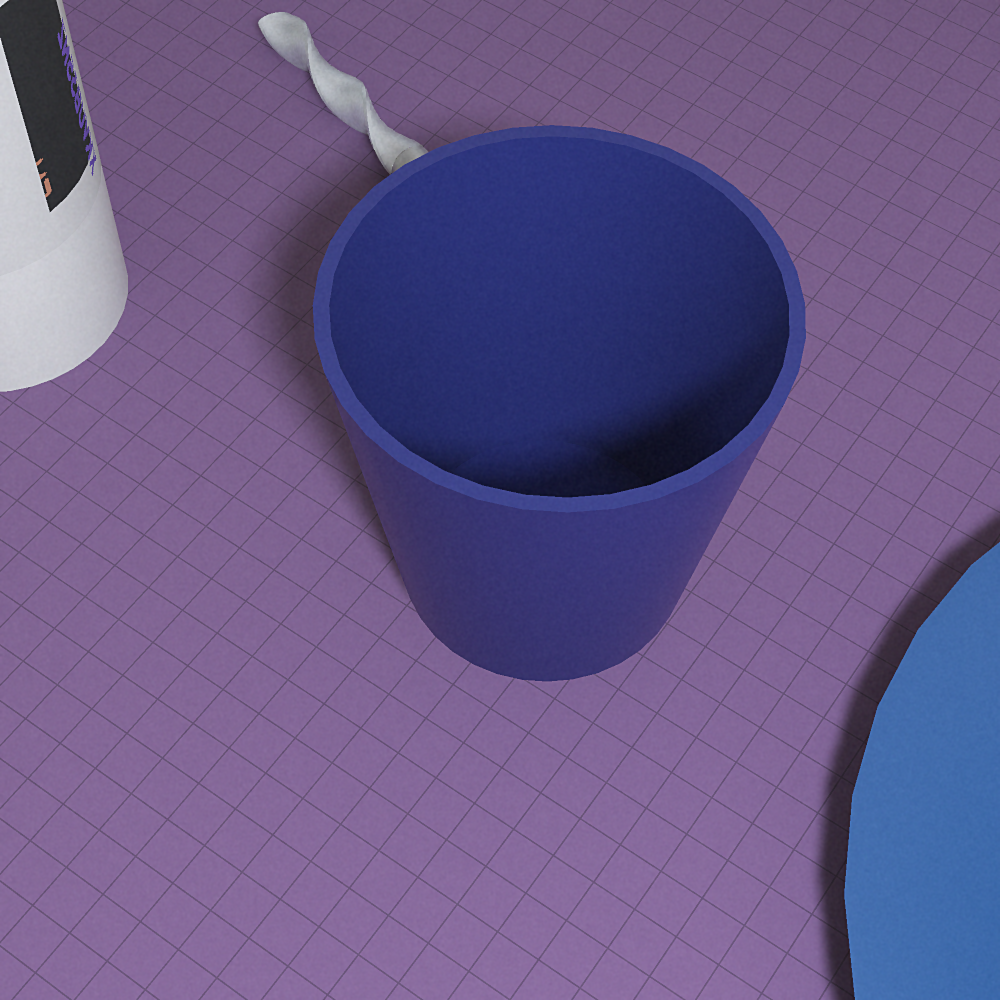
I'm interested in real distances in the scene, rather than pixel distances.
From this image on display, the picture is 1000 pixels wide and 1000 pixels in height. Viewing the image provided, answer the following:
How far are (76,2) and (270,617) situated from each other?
20.4 centimetres

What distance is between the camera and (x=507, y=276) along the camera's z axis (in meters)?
0.385

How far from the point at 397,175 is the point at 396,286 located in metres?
0.024

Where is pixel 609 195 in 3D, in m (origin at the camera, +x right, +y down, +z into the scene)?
(0.022, -0.061, 0.368)

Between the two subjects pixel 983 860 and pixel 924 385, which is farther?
pixel 924 385

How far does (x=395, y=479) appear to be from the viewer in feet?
1.074

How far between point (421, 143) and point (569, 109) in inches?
1.61

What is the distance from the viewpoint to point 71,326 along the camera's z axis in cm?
42.7

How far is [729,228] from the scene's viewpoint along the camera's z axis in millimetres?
355

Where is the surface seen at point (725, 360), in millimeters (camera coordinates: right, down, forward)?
(45, -28, 370)

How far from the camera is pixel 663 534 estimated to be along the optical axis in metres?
0.332

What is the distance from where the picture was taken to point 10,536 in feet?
1.351

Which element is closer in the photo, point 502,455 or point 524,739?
point 524,739

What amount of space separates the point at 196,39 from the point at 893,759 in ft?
0.897

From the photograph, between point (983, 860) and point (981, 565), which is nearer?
point (983, 860)

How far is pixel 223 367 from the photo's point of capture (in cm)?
43.8

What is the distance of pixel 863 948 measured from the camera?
1.120ft
